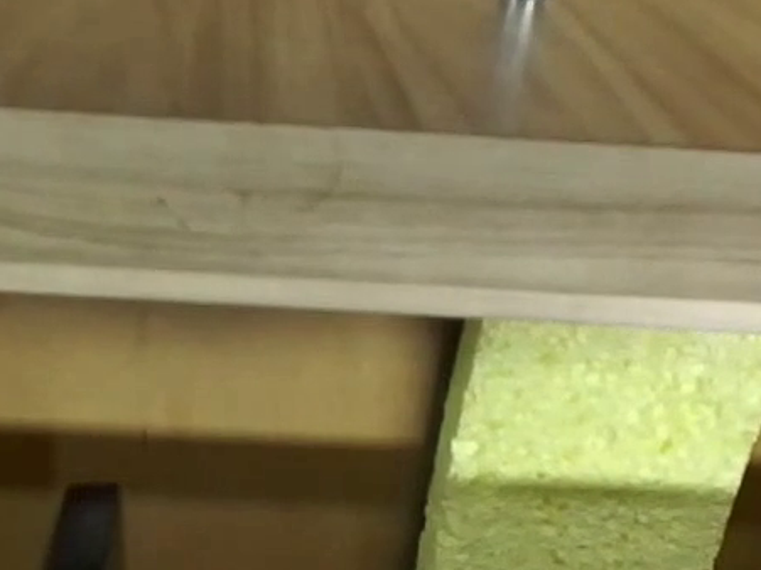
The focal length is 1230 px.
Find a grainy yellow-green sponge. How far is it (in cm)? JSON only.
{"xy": [604, 420], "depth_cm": 26.9}
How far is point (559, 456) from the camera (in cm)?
27.4
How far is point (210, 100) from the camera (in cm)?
15.0
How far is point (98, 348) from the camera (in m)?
0.281
